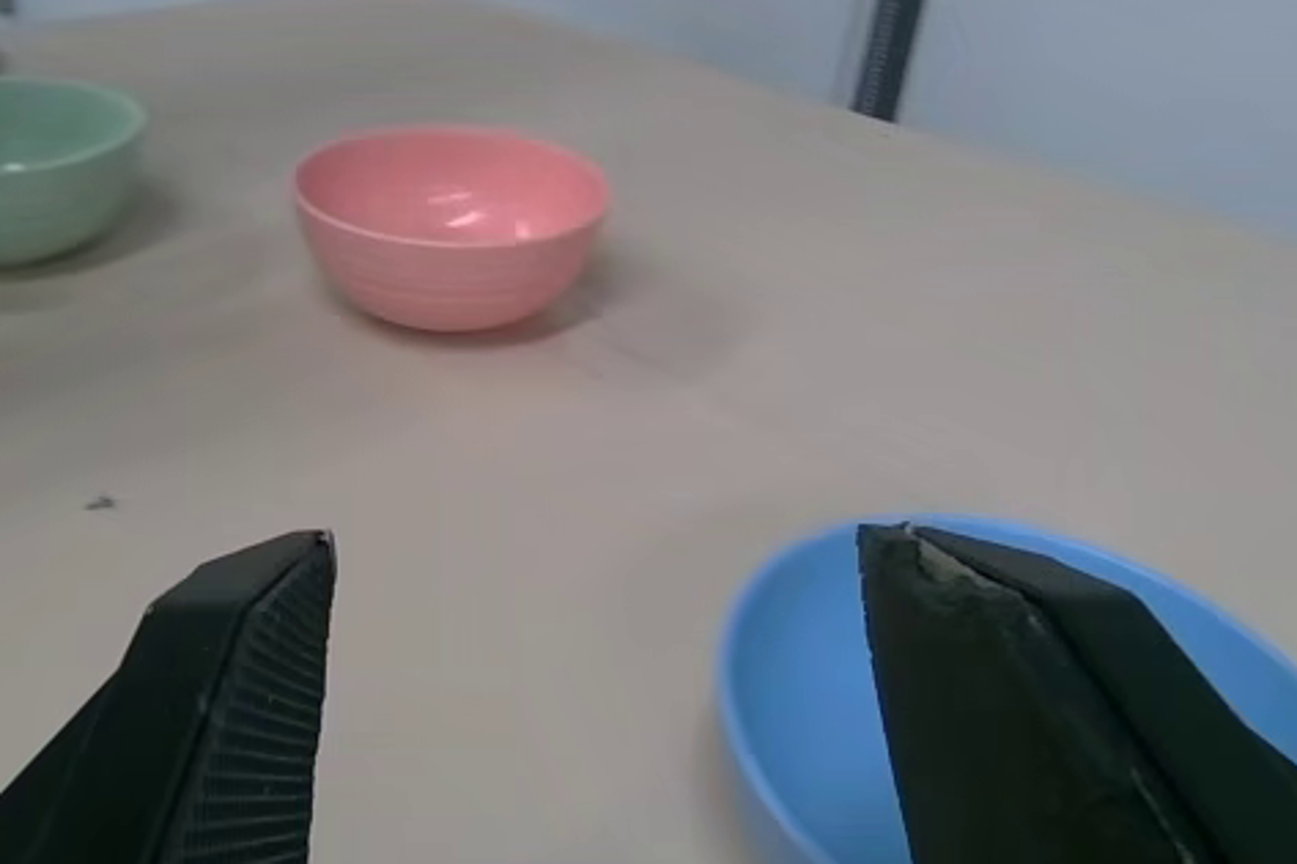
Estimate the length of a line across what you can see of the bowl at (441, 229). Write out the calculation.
Real size ≈ 11.1 cm
Opposite edges: (305, 229), (599, 229)
Size in the image = 599 − 305 = 294 px
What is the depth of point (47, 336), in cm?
41.6
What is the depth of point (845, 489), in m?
0.376
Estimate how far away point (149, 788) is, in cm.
6.2
